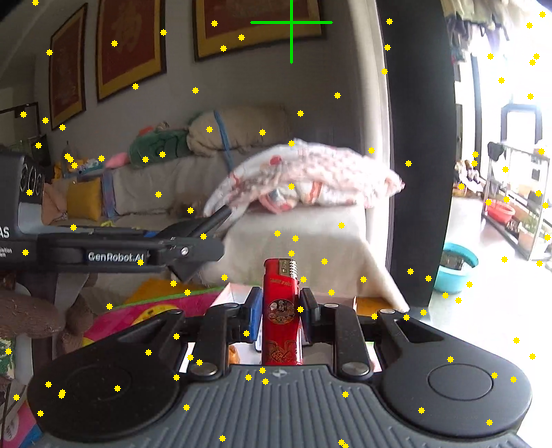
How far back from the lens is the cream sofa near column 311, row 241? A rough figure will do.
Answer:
Somewhere near 43 centimeters.
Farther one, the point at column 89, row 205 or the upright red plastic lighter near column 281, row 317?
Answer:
That's the point at column 89, row 205.
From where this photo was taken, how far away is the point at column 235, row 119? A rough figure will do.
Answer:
Estimated at 102 centimeters.
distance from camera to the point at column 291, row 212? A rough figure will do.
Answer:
Depth: 48 centimeters.
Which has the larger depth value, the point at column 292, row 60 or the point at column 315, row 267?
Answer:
My answer is the point at column 292, row 60.
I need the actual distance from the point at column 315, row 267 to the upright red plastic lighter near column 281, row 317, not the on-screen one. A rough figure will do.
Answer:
The distance is about 33 centimeters.
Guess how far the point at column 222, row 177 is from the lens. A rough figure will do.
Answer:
About 111 centimeters.
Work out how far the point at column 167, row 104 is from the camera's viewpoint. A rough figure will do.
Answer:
126 centimeters, roughly.
